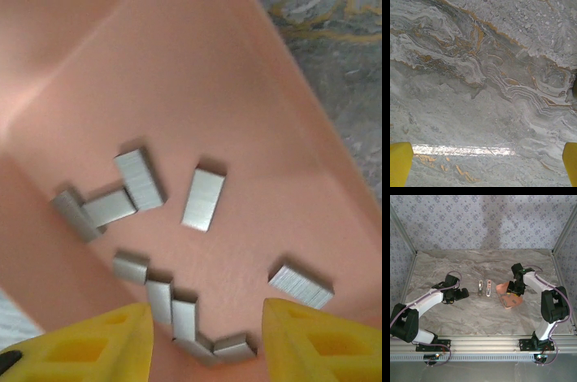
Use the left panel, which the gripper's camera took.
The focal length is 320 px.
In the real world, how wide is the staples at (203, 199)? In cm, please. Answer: It measures about 1.2 cm.
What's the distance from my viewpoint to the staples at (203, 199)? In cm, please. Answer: The depth is 13.2 cm.
